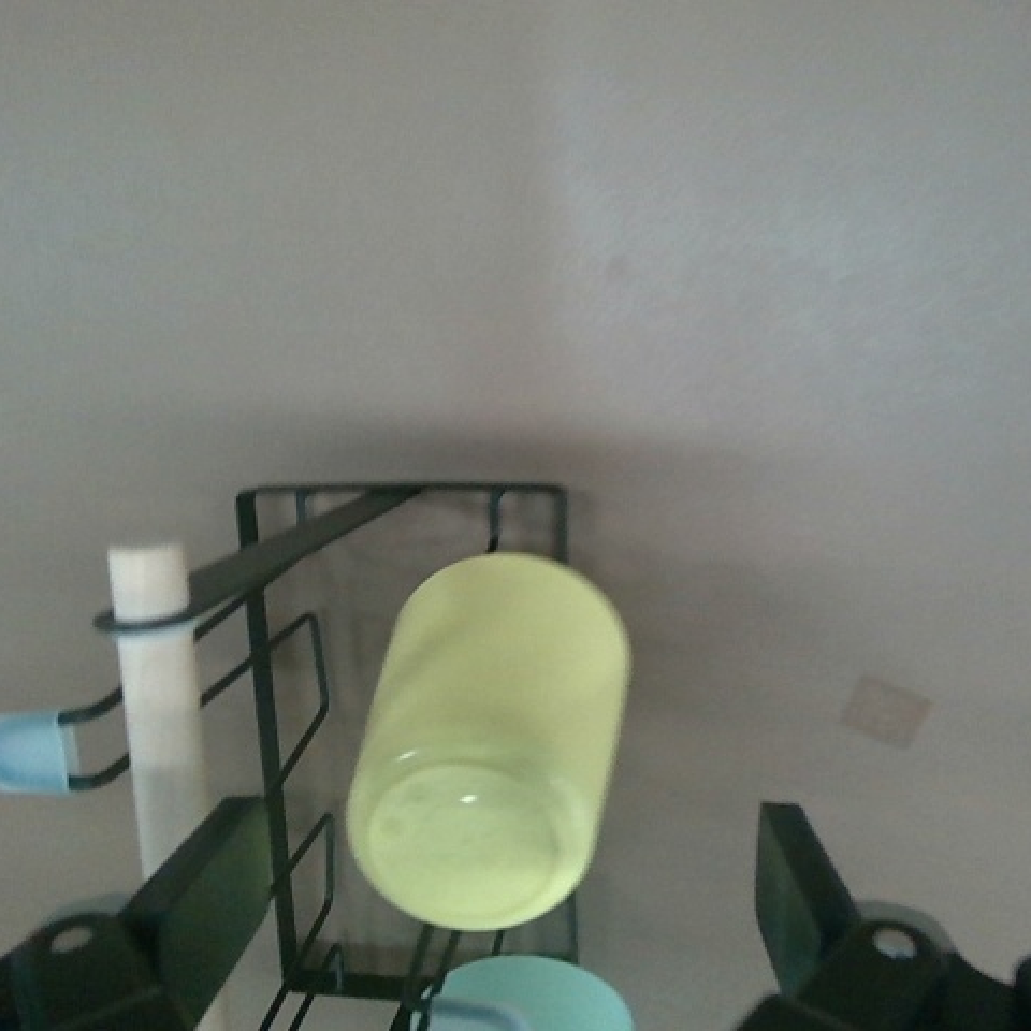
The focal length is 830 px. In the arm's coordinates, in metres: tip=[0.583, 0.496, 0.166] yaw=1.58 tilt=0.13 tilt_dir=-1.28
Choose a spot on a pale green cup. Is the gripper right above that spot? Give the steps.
Pale green cup: at (527, 997)
Going straight down, the gripper lands at: (536, 778)
Offset right in the picture ≈ -0.019 m
Offset up in the picture ≈ -0.124 m
Picture right, in the arm's axes = (cos(yaw), sin(yaw)) = (cos(1.58), sin(1.58)) = (-0.009, 1.000)
Picture up, in the arm's axes = (-sin(yaw), cos(yaw)) = (-1.000, -0.009)
Move = offset right · picture right + offset up · picture up = -0.019 · (-0.009, 1.000) + (-0.124) · (-1.000, -0.009) = (0.124, -0.018) m
Goal = tip + move = (0.583, 0.496) + (0.124, -0.018) = (0.707, 0.478) m
Distance to move = √(0.124² + (-0.018)²) = 0.125 m
Lined up (within 0.02 m)? 0.125 ≥ 0.02, so no
